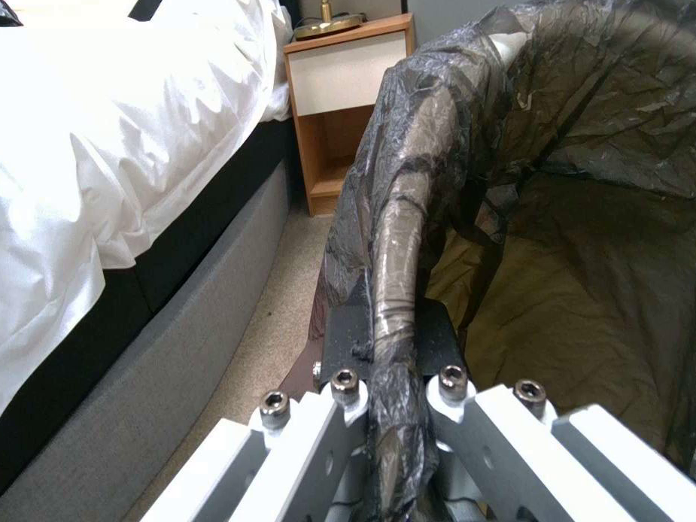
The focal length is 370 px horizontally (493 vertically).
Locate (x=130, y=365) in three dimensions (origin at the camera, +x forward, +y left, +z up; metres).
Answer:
(0.551, 0.328, -0.119)

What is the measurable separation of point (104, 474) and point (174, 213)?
309 mm

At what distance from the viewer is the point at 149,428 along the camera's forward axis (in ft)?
1.94

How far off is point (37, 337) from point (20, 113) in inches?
7.37

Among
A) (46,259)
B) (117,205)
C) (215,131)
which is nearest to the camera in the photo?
(46,259)

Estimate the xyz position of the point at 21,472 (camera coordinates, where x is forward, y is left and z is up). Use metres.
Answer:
(0.437, 0.393, -0.191)

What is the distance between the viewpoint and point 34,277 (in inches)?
15.01

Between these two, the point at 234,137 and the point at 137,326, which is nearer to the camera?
the point at 137,326

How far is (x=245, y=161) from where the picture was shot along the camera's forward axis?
86.4 centimetres

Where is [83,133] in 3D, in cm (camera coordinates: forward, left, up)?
(45.4, 32.8, 11.9)

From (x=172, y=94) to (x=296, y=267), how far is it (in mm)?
489

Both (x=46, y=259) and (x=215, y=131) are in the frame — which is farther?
(x=215, y=131)

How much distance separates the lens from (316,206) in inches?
48.86

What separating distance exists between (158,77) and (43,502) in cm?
48.1

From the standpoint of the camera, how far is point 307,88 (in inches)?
42.18

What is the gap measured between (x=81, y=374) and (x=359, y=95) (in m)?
0.83

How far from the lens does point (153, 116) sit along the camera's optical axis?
56.9 cm

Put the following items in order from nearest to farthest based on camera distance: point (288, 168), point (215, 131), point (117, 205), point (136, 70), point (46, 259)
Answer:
1. point (46, 259)
2. point (117, 205)
3. point (136, 70)
4. point (215, 131)
5. point (288, 168)

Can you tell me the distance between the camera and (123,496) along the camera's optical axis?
56.1 centimetres

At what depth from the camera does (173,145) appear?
0.60 metres

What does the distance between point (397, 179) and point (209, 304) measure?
660 millimetres

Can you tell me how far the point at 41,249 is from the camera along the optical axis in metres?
0.38

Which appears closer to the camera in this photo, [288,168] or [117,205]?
[117,205]
